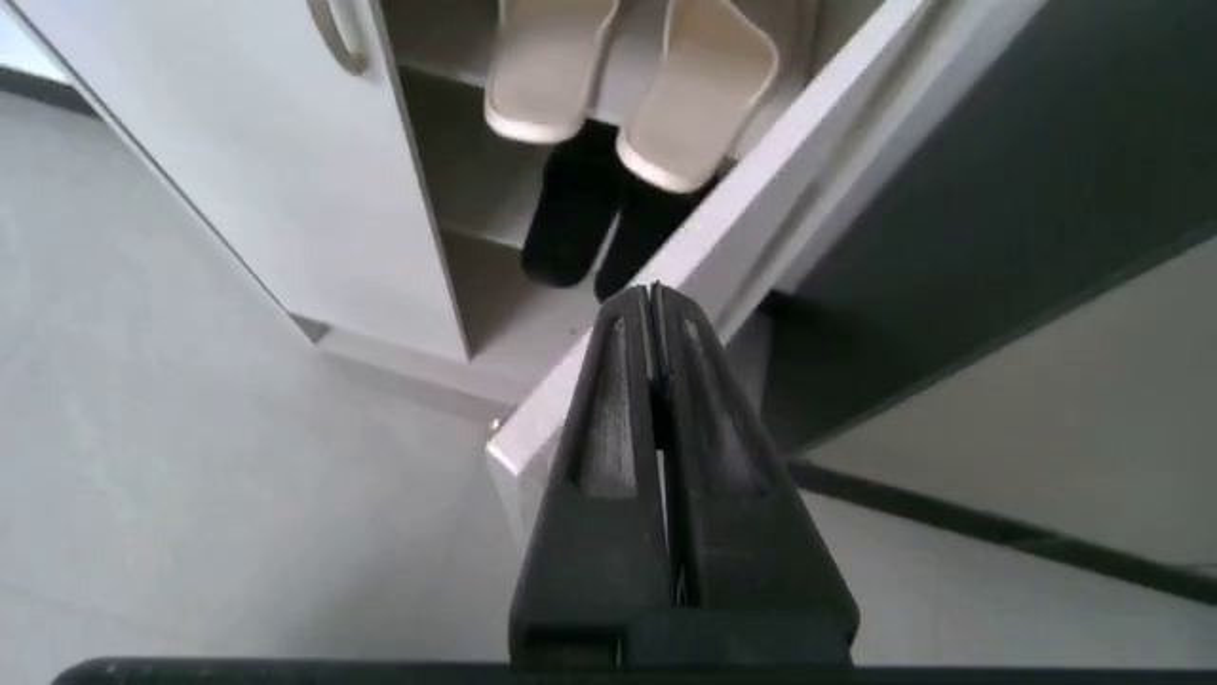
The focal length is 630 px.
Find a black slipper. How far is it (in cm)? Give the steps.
Location: (584, 172)
Edge pixels: (541, 194), (615, 215)
Size in the image = sqrt((615 - 541)**2 + (215 - 194)**2) = 77 px
Physical size ~ 8.7 cm
Distance from the camera = focal length * physical size / size in the image = 630 * 8.7 / 77 = 71.2 cm
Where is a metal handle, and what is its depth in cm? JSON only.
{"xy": [352, 59], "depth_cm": 40.1}
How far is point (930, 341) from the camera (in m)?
0.586
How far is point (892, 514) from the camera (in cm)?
104.7
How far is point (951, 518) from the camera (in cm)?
100.0
